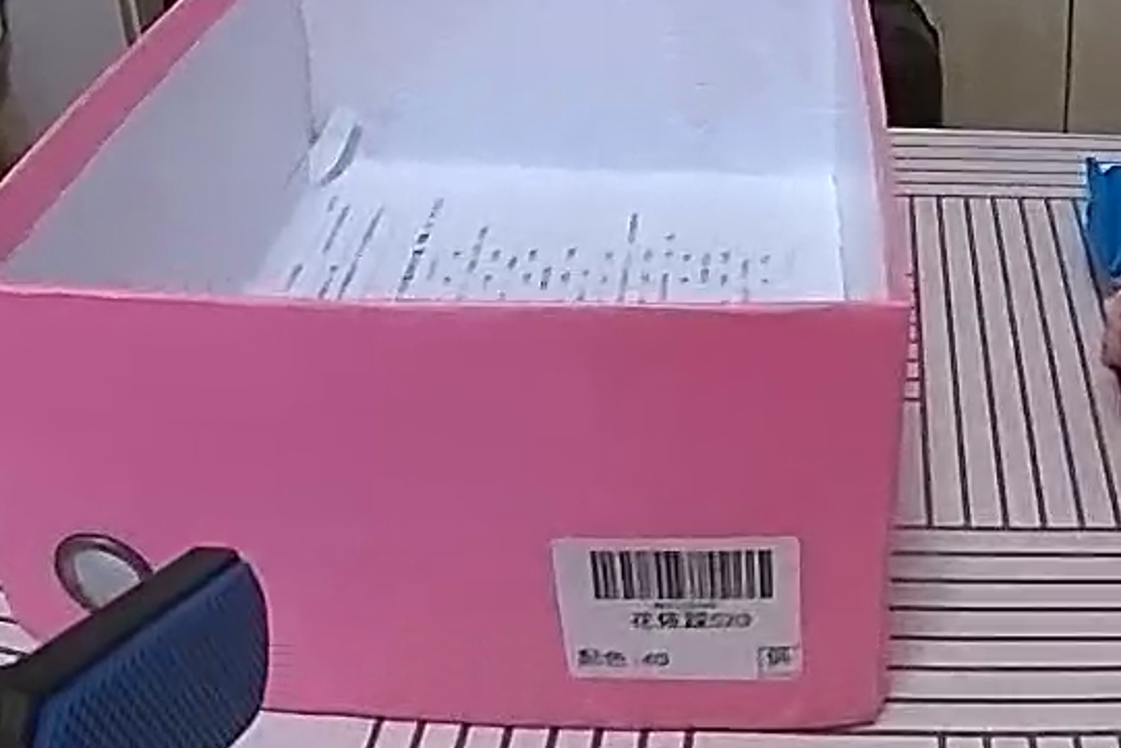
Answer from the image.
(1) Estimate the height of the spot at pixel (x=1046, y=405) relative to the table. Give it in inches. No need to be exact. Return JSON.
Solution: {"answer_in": 0}
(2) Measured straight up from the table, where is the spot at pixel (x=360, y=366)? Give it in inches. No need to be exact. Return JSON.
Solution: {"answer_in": 4}
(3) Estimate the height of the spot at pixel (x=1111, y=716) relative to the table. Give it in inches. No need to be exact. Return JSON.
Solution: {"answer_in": 0}
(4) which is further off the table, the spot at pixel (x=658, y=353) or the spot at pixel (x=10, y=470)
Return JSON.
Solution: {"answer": "spot at pixel (x=658, y=353)"}
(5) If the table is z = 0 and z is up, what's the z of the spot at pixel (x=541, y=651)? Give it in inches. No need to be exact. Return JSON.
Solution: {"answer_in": 1}
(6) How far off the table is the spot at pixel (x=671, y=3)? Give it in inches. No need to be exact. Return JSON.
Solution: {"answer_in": 3}
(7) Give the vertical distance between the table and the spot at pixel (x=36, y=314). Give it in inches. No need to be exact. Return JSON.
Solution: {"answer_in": 4}
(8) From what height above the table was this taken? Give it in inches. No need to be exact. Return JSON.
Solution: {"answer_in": 10}
